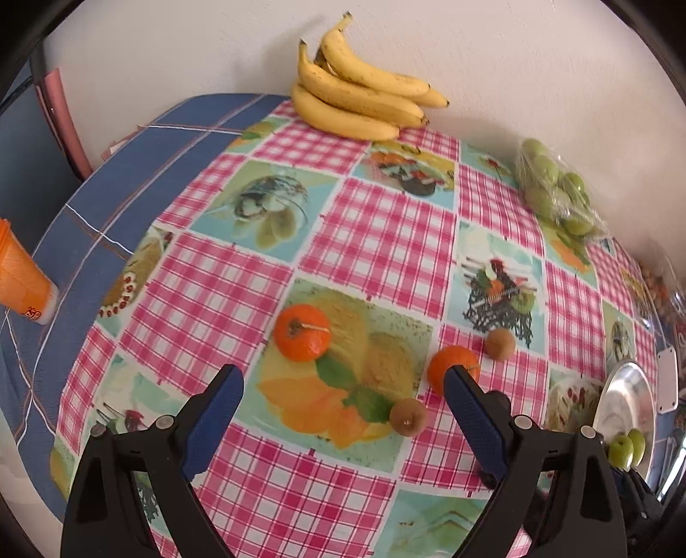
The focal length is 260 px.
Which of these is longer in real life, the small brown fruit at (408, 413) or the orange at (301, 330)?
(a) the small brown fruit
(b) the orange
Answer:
(b) the orange
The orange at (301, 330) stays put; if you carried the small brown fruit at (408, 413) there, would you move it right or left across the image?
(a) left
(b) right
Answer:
(a) left
